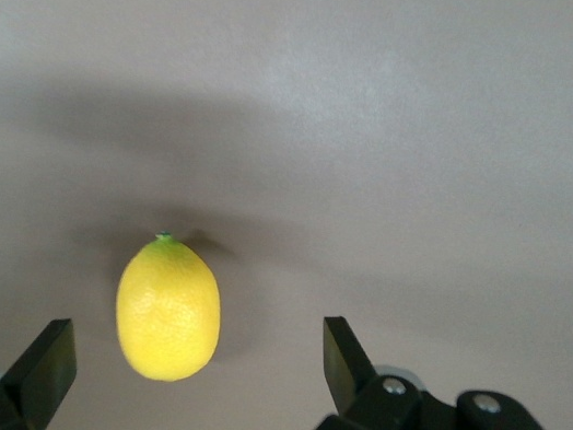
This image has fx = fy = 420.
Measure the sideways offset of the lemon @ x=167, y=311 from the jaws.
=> Left by 0.018 metres
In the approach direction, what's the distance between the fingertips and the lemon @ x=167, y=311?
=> 0.039 metres
